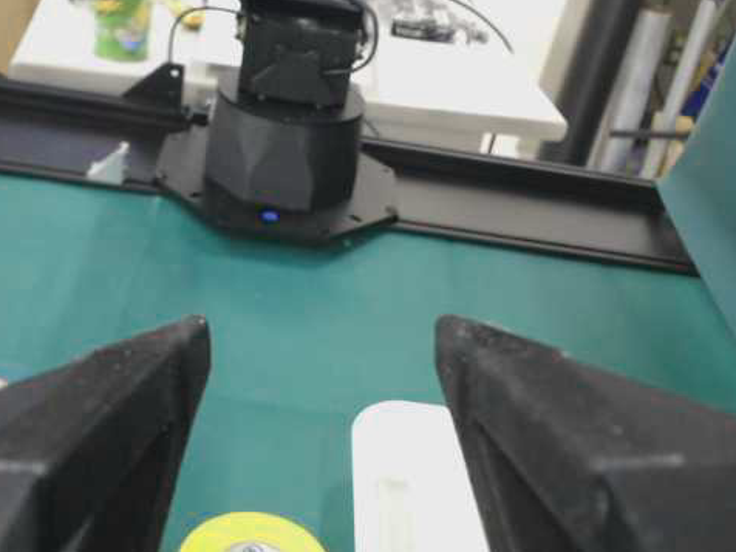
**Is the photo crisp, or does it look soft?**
The photo looks rather soft, with little fine detail.

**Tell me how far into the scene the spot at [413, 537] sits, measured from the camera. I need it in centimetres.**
53.0 cm

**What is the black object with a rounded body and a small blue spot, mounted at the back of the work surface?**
It looks like the base of a robot arm.

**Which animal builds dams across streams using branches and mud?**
Beavers build dams out of branches and mud.

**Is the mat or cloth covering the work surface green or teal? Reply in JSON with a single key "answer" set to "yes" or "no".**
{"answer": "yes"}

